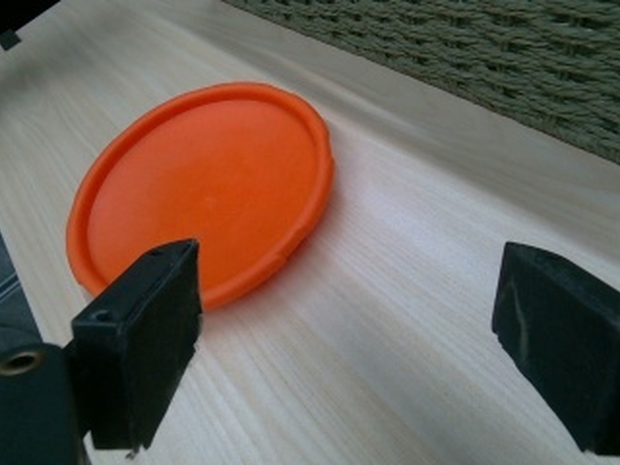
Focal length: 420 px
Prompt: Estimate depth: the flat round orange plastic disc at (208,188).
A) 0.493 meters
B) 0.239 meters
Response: B

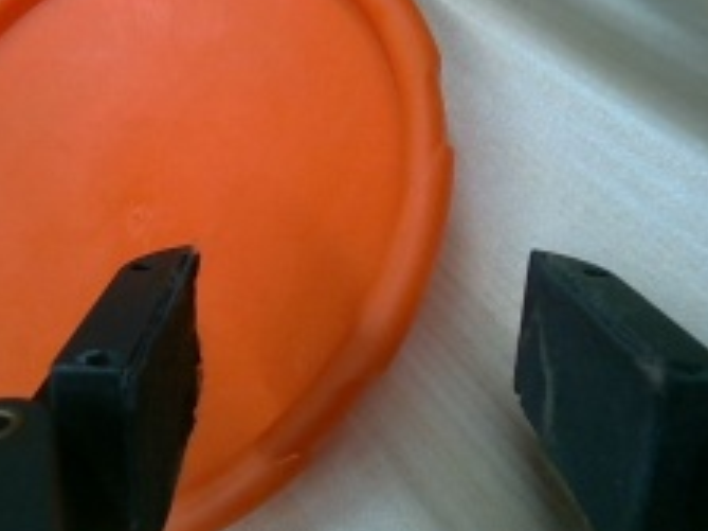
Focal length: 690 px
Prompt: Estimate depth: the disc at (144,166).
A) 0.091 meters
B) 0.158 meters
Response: B

